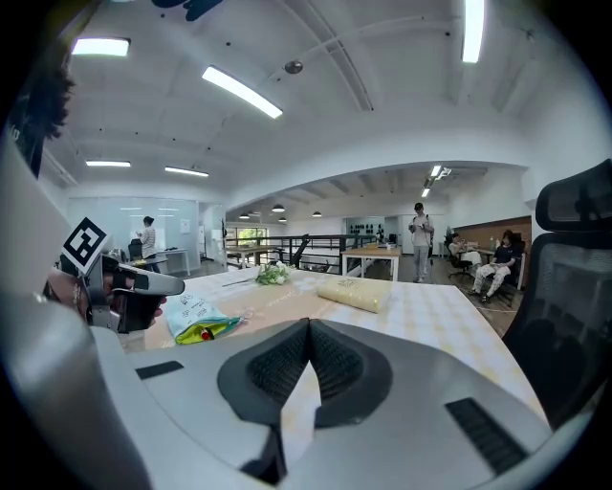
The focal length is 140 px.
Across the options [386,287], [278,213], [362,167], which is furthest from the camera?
[278,213]

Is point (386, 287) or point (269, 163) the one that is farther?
point (269, 163)

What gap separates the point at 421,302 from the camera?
389 millimetres

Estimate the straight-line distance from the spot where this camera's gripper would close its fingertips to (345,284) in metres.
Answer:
0.421

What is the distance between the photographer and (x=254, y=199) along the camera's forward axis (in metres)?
4.222

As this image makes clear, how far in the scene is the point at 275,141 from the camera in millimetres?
3352

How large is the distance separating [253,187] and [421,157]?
4.265 meters

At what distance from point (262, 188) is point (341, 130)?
2569 millimetres

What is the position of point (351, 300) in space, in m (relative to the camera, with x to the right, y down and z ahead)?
(0.128, 0.159, 0.416)

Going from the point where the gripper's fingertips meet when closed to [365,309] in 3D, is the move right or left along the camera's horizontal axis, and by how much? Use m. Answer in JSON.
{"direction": "right", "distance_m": 0.171}

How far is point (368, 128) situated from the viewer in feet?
7.262

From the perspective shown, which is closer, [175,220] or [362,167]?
[362,167]

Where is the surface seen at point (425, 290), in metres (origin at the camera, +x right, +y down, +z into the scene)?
(0.466, 0.172, 0.479)

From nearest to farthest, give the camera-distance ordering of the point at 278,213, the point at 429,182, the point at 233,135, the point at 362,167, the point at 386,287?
the point at 386,287 → the point at 362,167 → the point at 233,135 → the point at 429,182 → the point at 278,213

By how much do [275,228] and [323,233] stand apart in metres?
1.869

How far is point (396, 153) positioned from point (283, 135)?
2.803m

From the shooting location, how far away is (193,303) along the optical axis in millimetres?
308

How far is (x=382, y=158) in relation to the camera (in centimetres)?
217.2

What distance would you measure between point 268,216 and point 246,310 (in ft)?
18.263

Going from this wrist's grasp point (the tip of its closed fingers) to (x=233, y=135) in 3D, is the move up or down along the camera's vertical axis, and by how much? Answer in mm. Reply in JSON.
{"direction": "up", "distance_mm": 2936}

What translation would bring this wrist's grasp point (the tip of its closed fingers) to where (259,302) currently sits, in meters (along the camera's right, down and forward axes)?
(-0.162, 0.134, 0.352)

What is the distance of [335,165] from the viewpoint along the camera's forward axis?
268.7 cm

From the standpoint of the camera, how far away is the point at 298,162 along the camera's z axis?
3.140 m

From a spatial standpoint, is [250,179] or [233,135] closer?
[233,135]

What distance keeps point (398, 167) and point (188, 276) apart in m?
5.663

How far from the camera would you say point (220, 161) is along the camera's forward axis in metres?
3.855

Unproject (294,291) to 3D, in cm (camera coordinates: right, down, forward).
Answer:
(-6.3, 17.7, 57.2)
